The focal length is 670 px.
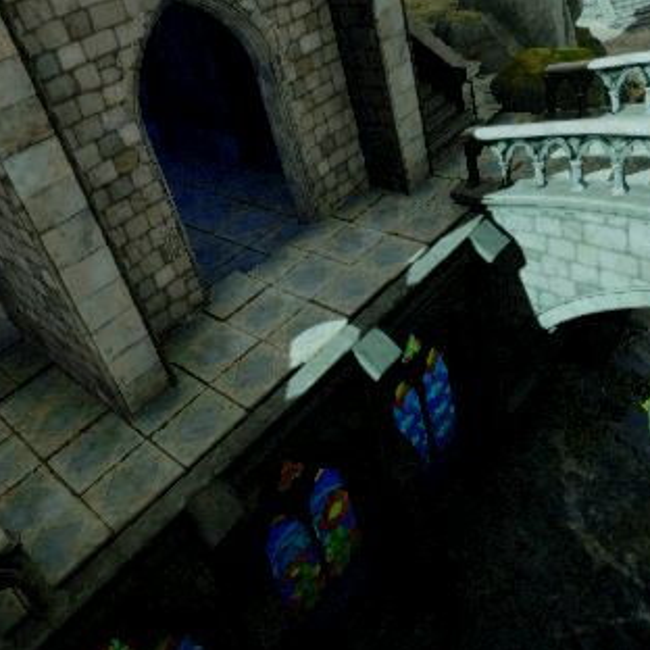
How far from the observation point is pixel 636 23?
31.9 m

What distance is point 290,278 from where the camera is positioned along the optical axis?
11.8 metres

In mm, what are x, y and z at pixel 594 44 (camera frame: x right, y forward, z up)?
(9058, 20691, 9389)

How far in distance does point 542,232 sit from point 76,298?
24.9ft

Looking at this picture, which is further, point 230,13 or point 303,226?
point 303,226

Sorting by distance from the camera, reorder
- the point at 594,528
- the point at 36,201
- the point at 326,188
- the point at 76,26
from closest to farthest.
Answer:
the point at 36,201 < the point at 76,26 < the point at 326,188 < the point at 594,528

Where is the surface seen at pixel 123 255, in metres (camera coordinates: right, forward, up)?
(-3.03, 10.15, 1.12)

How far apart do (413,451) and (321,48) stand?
7.29 meters

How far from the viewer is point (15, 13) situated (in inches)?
309

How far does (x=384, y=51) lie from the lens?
1115cm

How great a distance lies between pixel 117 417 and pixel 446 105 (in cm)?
933

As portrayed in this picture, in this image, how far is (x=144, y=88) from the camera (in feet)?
56.3

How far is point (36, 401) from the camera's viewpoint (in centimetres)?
1083

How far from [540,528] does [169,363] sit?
8.27m

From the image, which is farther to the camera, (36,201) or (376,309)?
(376,309)

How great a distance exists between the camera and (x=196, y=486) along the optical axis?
28.9 ft

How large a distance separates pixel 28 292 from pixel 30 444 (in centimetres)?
213

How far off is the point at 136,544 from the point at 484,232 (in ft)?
23.9

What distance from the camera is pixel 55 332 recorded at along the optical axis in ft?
33.2

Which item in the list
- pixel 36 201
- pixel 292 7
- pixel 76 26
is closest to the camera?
pixel 36 201

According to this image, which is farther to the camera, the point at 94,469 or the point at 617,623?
the point at 617,623

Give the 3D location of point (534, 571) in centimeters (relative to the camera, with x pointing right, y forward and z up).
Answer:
(400, 1371, -452)

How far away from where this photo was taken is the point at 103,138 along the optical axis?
9243 millimetres
